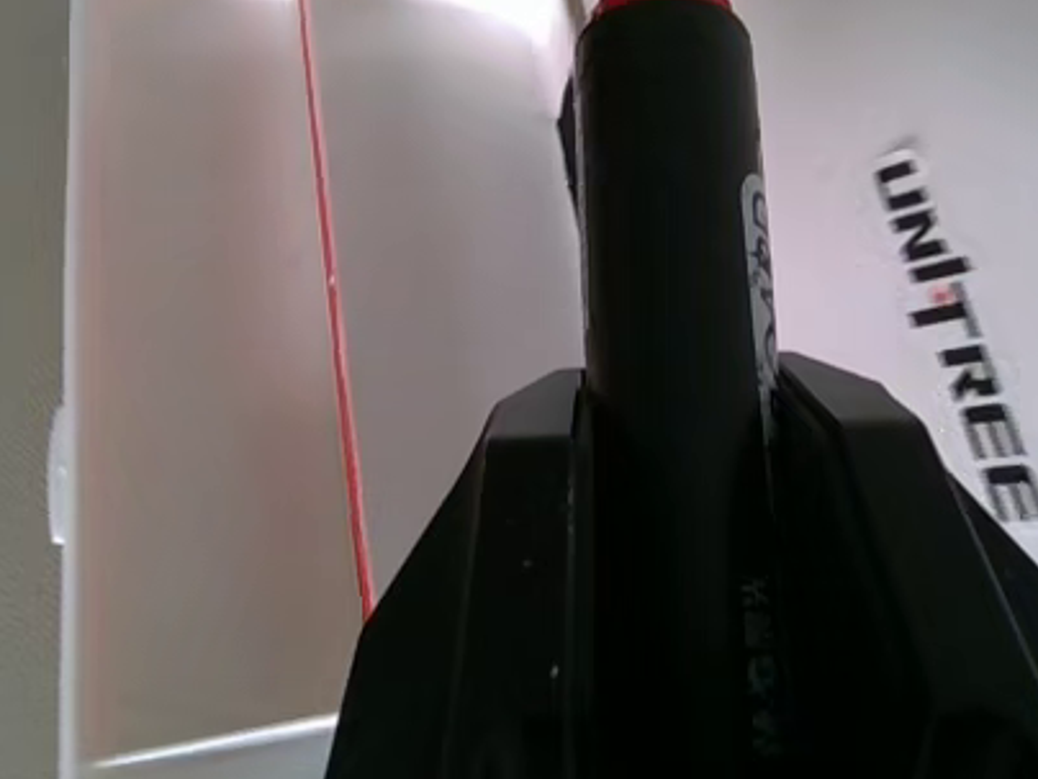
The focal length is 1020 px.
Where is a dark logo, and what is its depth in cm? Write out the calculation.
Location: (936, 268)
Endpoints: (896, 152), (1013, 519)
Size in the image = sqrt((1013 - 896)^2 + (519 - 152)^2) = 385 px
Physical size ≈ 5.5 cm
Distance = focal length * physical size / size in the image = 1020 * 5.5 / 385 = 14.6 cm
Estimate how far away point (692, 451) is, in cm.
7.8
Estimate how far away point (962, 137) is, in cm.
14.2
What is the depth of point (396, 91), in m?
0.196
